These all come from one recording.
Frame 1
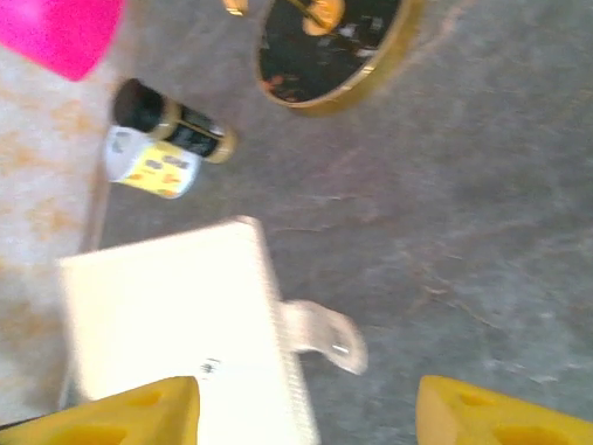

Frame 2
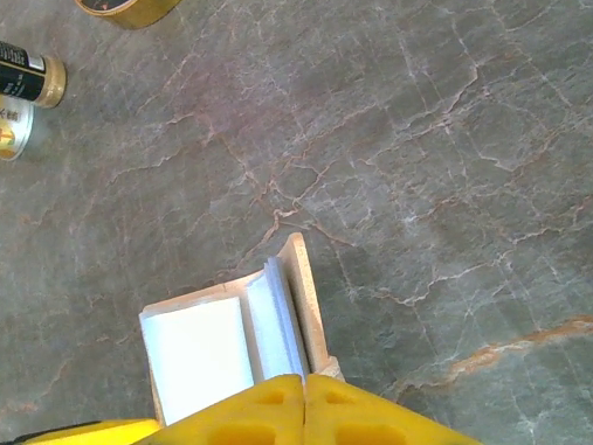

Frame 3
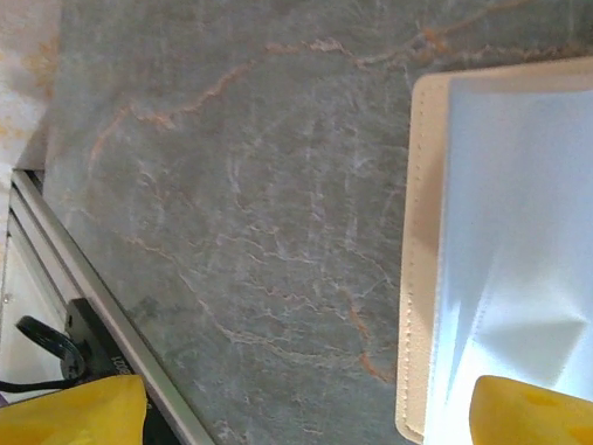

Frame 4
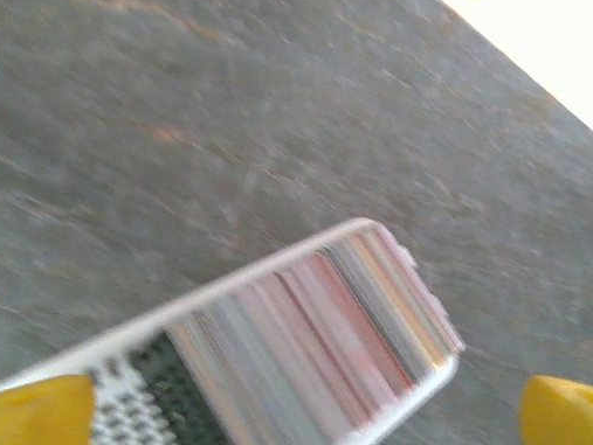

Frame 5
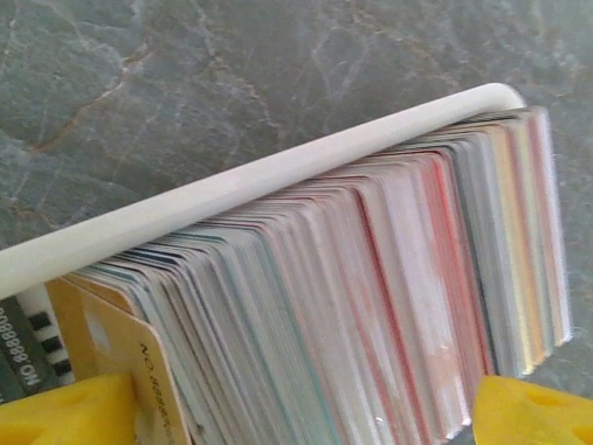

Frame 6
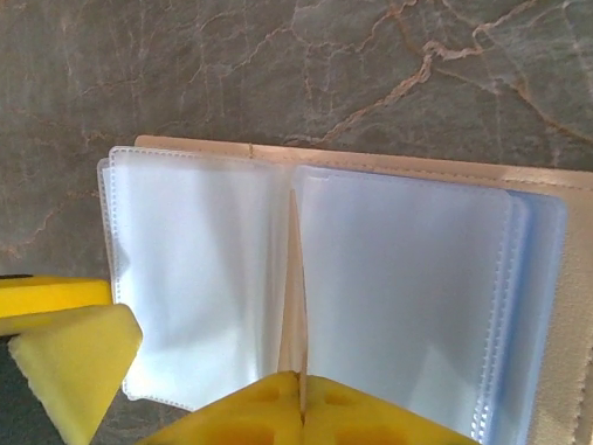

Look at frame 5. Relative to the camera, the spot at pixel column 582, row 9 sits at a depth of 228 millimetres.
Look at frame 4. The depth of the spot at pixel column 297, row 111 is 351 millimetres.
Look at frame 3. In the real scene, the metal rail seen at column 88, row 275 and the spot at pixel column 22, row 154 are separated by 213 millimetres, point to point.
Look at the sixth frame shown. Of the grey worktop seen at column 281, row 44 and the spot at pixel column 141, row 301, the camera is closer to the grey worktop seen at column 281, row 44.
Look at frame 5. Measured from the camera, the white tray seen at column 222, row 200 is 94 millimetres away.
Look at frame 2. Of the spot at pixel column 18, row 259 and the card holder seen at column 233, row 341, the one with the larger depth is the spot at pixel column 18, row 259.
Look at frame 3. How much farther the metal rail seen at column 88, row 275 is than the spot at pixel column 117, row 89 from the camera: 56 millimetres.
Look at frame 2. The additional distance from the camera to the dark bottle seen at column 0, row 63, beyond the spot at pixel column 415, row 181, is 139 millimetres.
